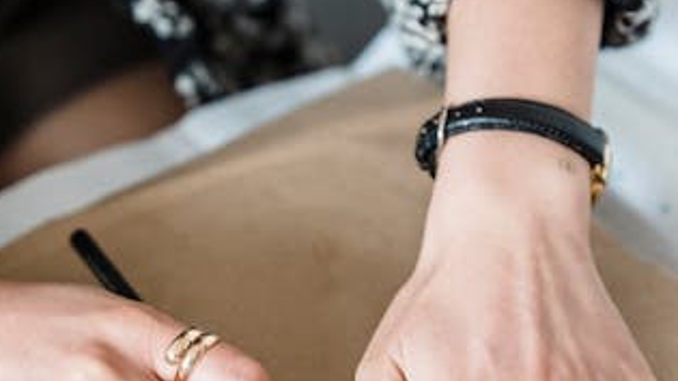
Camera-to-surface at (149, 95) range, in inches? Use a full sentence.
Relative to the camera, the surface at (149, 95) sits at a depth of 40.5 inches.

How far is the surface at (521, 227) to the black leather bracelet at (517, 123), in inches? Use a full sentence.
The surface at (521, 227) and the black leather bracelet at (517, 123) sit about 1.6 inches from each other.

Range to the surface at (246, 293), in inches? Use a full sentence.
In this image, the depth of the surface at (246, 293) is roughly 32.1 inches.

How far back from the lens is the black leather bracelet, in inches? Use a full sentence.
Measured from the camera, the black leather bracelet is 30.9 inches away.

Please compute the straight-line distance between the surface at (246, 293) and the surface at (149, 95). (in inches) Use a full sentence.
The Euclidean distance from the surface at (246, 293) to the surface at (149, 95) measures 9.3 inches.

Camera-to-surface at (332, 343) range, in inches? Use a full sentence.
The estimated depth of the surface at (332, 343) from the camera is 31.2 inches.

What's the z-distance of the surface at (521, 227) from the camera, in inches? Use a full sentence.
The distance from the camera to the surface at (521, 227) is 30.2 inches.

